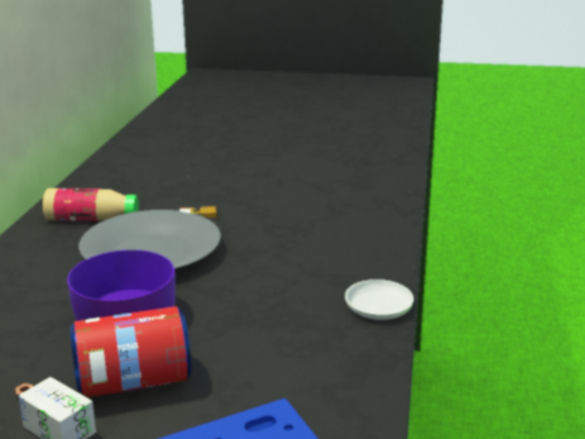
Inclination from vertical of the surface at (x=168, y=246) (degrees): 90
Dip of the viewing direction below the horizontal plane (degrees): 25
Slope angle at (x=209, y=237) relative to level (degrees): 29
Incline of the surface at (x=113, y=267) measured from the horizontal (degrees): 87
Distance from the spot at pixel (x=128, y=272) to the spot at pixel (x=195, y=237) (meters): 0.152
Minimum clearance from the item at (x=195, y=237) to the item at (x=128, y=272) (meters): 0.011
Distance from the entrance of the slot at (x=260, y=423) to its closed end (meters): 0.006
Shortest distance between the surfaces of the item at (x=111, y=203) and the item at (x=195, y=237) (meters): 0.007
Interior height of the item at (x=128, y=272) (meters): 0.052
